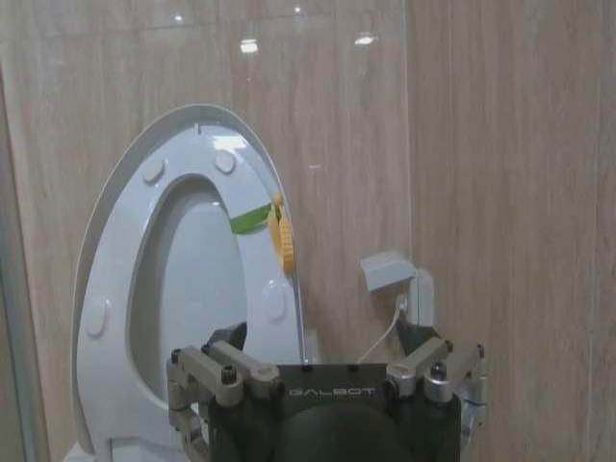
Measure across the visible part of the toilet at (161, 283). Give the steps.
Physical span ≈ 36.3 cm
Opposite edges: (76, 279), (297, 290)
Span in the image = √((297 - 76)² + (290 - 279)²) = 221 px
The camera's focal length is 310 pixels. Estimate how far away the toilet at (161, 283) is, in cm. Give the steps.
Distance from the camera = focal length × physical span / span in the image = 310 × 36.3 / 221 = 50.9 cm
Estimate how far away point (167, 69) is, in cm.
78.0
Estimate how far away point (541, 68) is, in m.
0.346
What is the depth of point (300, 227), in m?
0.814
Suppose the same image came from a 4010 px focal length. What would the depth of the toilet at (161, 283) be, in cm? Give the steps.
Distance from the camera = focal length × physical span / span in the image = 4010 × 36.3 / 221 = 658.7 cm
